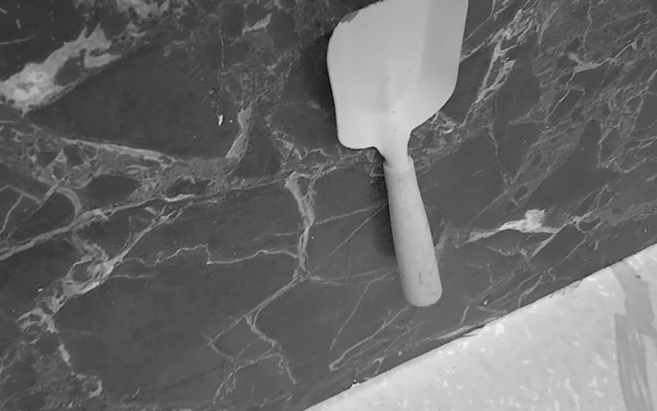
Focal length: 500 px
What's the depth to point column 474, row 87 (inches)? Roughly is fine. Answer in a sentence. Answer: The distance from the camera to point column 474, row 87 is 12 inches.
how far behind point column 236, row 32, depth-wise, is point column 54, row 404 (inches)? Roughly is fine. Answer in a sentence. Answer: Seen from the camera, point column 54, row 404 lies further off than point column 236, row 32 by about 4 inches.
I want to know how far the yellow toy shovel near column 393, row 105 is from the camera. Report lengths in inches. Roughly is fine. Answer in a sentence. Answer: Looking through the camera, the yellow toy shovel near column 393, row 105 is about 11 inches away.
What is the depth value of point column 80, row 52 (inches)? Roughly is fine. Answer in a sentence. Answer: From the viewpoint of this photo, point column 80, row 52 is 8 inches away.
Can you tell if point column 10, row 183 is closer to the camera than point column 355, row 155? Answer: yes
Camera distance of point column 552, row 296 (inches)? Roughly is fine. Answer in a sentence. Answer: From the lens, point column 552, row 296 is about 20 inches away.
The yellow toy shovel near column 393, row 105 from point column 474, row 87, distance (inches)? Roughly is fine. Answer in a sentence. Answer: The estimated distance from point column 474, row 87 to the yellow toy shovel near column 393, row 105 is 2 inches.
